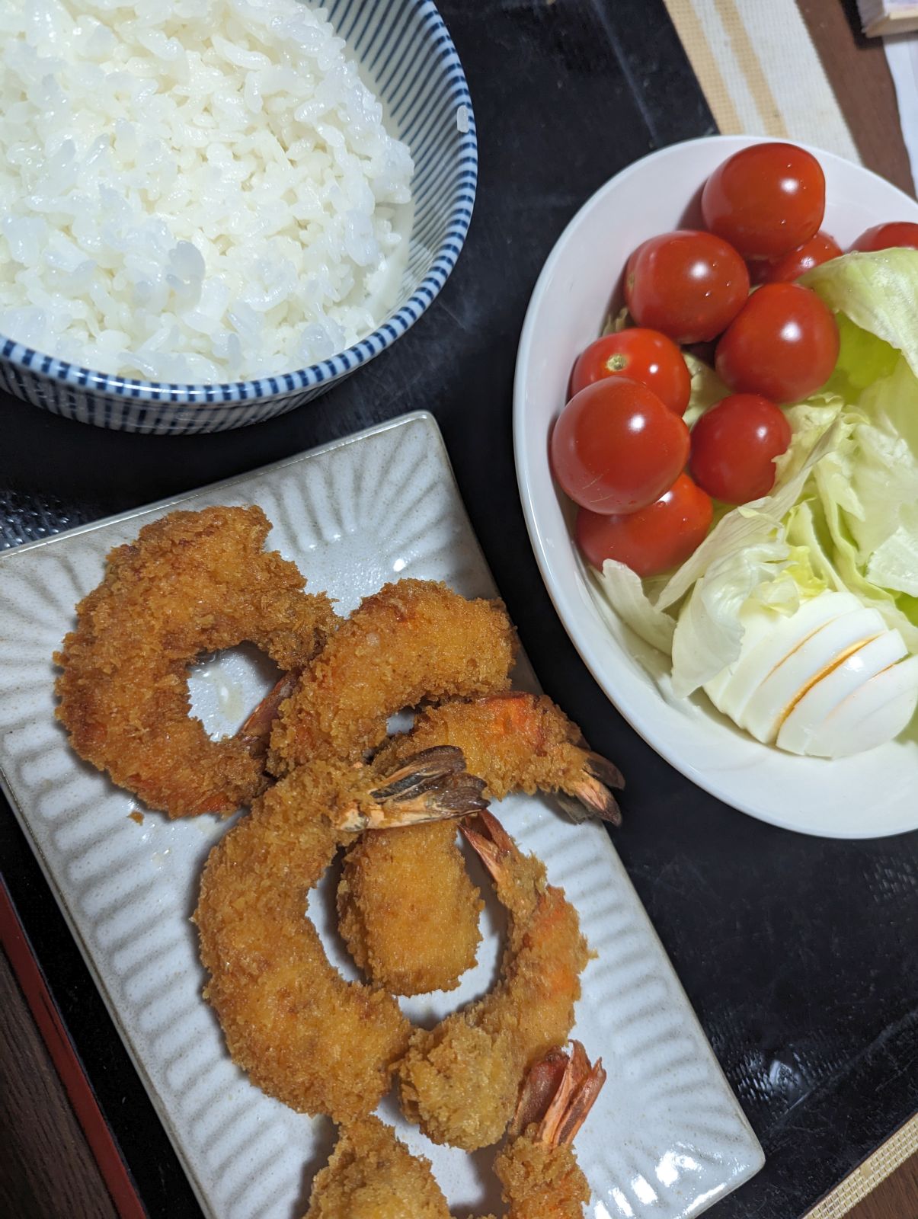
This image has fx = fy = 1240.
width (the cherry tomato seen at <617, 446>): 2.9cm
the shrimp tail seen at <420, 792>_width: 1.4cm
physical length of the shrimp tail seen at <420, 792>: 3.0cm
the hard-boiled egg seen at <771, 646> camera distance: 27.9cm
